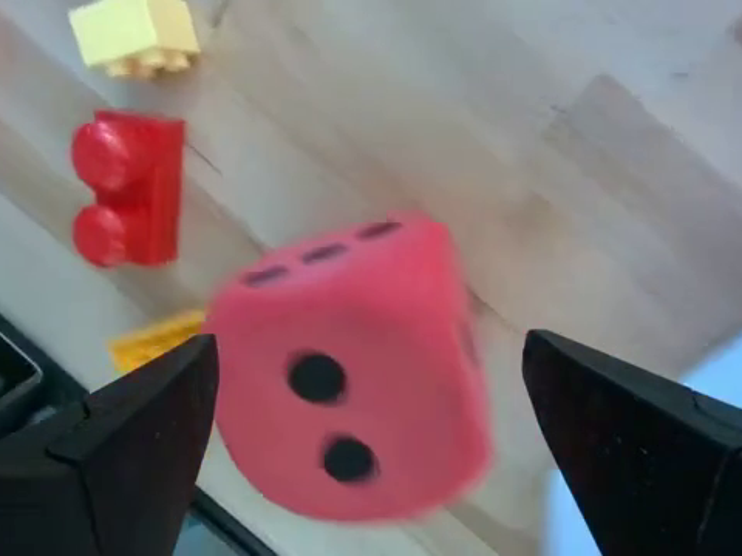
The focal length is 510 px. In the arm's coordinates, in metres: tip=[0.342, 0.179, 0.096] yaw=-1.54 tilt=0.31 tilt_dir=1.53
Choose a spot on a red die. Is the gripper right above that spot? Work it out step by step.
Red die: pixel (353, 371)
Where the gripper would land: (403, 322)
Gap right in the image ≈ -0.012 m
Gap up in the image ≈ -0.016 m
Image right, in the arm's axes = (cos(yaw), sin(yaw)) = (cos(-1.54), sin(-1.54)) = (0.031, -1.000)
Image up, in the arm's axes = (-sin(yaw), cos(yaw)) = (1.000, 0.031)
Move = gap right * image right + gap up * image up = -0.012 * (0.031, -1.000) + (-0.016) * (1.000, 0.031) = (-0.016, 0.012) m
Target = tip + move = (0.342, 0.179) + (-0.016, 0.012) = (0.326, 0.191) m
Length of the move = sqrt((-0.016)^2 + 0.012^2) = 0.02000 m
Lined up (within 0.02 m)? 0.02000 >= 0.02, so no
